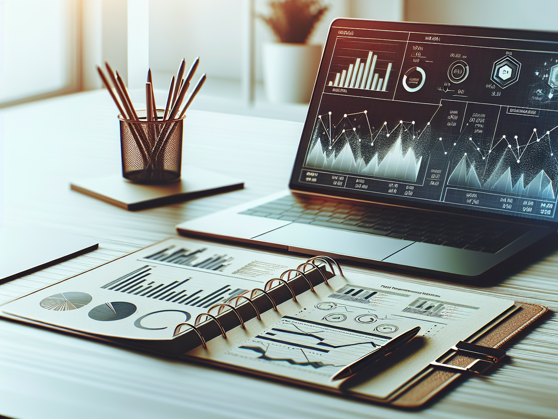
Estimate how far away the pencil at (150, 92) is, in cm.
160.7
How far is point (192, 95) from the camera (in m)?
1.629
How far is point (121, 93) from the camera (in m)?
1.582
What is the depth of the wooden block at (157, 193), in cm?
161.1
